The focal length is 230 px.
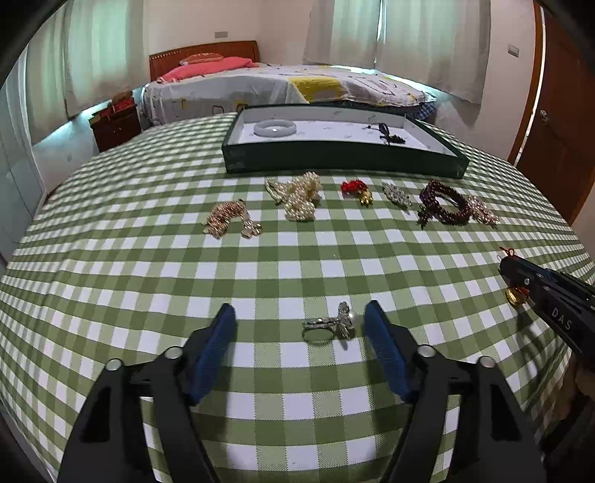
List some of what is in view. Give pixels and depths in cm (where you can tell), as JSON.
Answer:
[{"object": "silver pearl ring", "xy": [331, 323]}, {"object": "pale jade bangle", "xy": [275, 128]}, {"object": "checked desk", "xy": [149, 260], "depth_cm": 15.0}, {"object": "dark corded pendant", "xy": [387, 134], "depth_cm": 34.8}]

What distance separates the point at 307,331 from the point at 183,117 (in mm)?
1357

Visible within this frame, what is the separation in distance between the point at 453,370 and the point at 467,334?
3.04 inches

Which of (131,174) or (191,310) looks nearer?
(191,310)

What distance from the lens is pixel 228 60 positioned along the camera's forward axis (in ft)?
5.133

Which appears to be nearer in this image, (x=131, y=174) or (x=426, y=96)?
(x=131, y=174)

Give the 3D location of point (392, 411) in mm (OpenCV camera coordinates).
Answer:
(47, 84, 89)

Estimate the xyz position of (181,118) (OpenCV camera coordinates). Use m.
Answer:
(-0.687, -0.750, 1.029)

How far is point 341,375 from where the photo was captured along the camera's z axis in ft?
0.344

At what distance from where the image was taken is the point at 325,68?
1277 mm

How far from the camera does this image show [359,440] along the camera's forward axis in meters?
0.079

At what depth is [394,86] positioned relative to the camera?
41.70 inches

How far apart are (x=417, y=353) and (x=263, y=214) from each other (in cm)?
15.6

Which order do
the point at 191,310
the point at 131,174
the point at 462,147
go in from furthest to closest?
the point at 462,147 > the point at 131,174 > the point at 191,310

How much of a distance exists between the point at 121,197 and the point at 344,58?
82.28 inches

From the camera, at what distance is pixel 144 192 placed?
0.216 metres

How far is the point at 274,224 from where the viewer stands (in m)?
0.181

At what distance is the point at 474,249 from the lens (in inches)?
6.74
